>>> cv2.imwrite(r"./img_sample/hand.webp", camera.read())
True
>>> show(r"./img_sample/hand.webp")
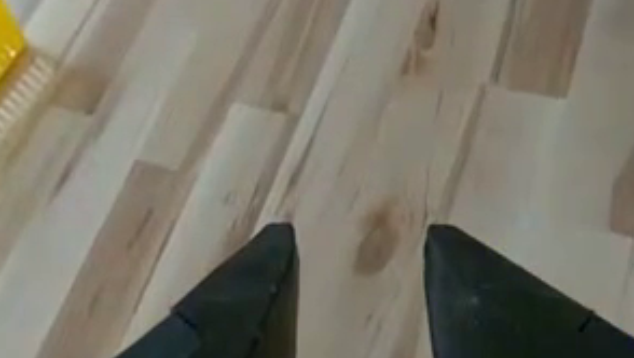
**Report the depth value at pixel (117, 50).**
about 44.3cm

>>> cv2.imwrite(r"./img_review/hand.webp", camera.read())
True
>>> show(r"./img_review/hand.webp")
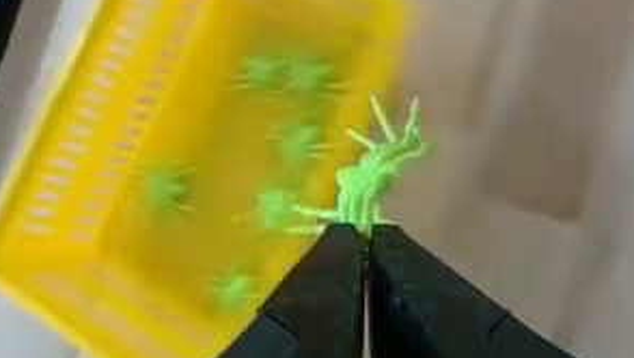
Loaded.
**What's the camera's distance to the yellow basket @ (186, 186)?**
about 29.5cm

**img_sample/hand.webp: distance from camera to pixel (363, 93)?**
about 38.4cm

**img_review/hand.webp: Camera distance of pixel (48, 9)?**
about 33.5cm

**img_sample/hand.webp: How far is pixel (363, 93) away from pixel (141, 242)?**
about 14.6cm

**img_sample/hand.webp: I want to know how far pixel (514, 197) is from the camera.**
about 33.8cm

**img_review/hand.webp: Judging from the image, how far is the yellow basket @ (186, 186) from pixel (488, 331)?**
about 23.4cm

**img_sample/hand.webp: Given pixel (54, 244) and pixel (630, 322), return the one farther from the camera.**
pixel (54, 244)

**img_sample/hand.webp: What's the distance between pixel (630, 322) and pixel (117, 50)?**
about 33.0cm

